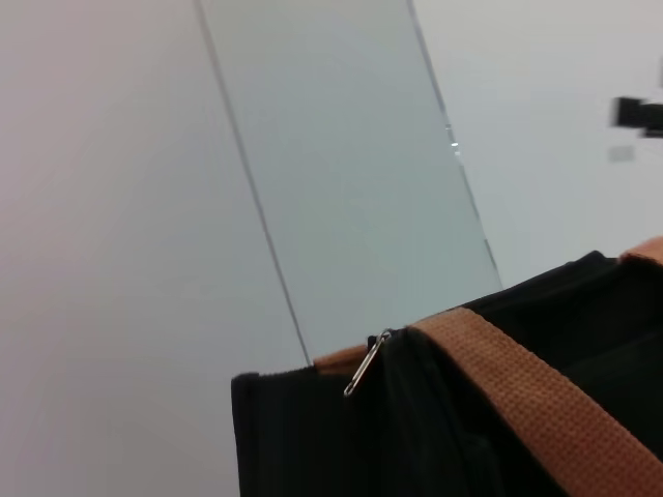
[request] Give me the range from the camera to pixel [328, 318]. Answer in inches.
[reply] 24.9 in
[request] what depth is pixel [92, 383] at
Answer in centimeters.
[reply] 44.5 cm
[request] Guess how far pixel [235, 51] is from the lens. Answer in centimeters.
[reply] 62.0 cm
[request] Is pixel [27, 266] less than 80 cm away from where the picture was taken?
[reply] yes
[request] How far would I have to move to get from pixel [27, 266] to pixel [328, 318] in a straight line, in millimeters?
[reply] 293 mm
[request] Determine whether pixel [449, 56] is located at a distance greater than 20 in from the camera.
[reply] yes
